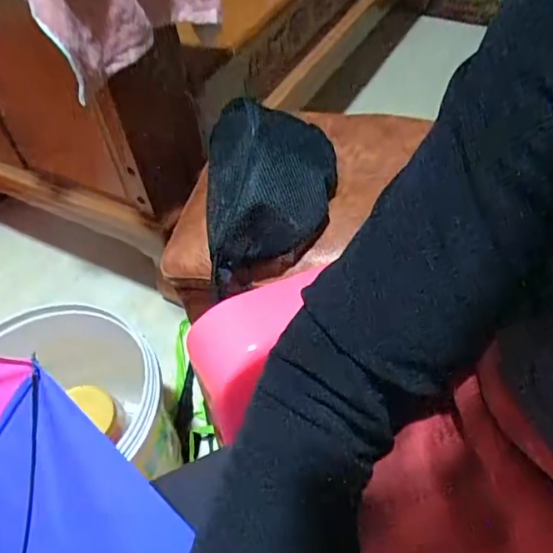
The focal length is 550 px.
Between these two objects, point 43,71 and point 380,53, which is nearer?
point 43,71

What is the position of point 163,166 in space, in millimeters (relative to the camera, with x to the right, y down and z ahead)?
(-172, -168, 838)

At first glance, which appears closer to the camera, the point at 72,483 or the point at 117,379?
the point at 72,483

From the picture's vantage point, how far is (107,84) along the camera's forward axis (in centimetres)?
66.3

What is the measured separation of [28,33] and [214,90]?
310 mm

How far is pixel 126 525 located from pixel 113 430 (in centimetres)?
41.6

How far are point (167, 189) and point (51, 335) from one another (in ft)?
1.025

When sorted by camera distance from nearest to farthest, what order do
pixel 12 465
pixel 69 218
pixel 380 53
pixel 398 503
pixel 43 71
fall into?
pixel 398 503, pixel 12 465, pixel 43 71, pixel 69 218, pixel 380 53

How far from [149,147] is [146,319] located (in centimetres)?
29.1

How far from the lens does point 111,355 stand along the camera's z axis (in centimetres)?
75.8

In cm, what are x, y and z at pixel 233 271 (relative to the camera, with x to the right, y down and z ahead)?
(-4.4, -0.6, 56.1)

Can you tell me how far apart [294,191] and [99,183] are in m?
0.329

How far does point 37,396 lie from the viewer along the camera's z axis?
325 mm

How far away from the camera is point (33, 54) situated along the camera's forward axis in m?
0.643

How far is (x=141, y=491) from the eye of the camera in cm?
32.5

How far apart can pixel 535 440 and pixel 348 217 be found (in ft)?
1.339

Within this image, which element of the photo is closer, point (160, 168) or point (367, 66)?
point (160, 168)

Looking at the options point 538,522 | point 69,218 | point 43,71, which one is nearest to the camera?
point 538,522

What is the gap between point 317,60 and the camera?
92.9 cm

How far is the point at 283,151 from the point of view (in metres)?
0.574

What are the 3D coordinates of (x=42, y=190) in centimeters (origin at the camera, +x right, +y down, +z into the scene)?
(-36.1, -13.3, 85.0)

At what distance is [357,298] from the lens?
0.264 m

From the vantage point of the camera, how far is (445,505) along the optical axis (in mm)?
247
